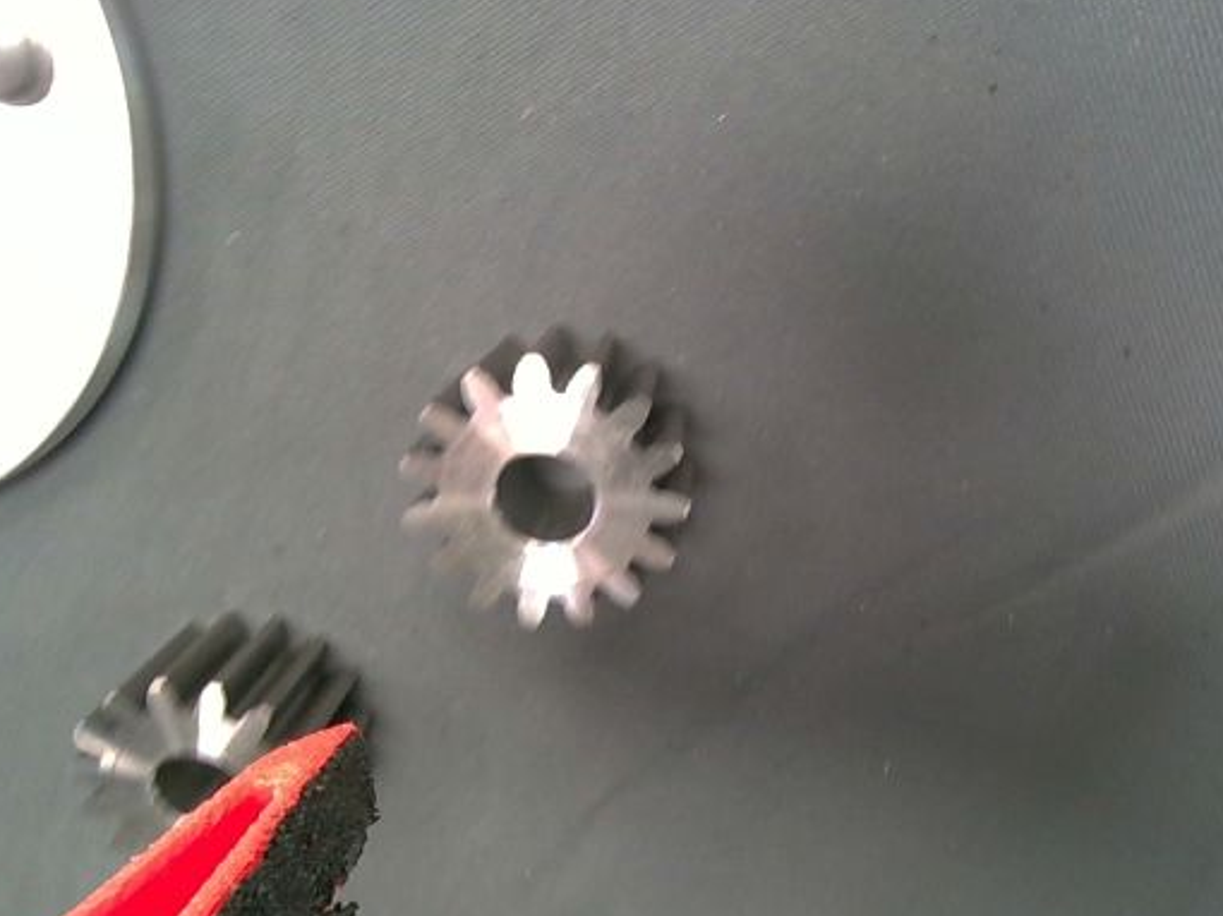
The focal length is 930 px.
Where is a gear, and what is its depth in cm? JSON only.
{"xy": [545, 504], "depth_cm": 14.3}
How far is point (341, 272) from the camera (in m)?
0.146
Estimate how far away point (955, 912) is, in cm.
19.7
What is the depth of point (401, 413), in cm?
15.4
